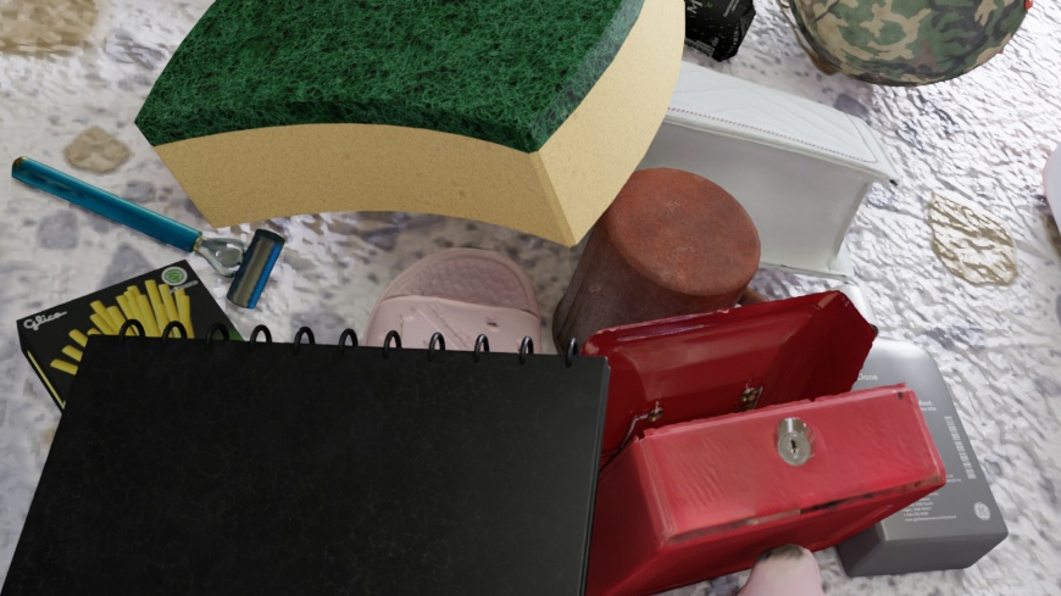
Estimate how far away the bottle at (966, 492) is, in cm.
65.1
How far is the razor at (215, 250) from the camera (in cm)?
58.2
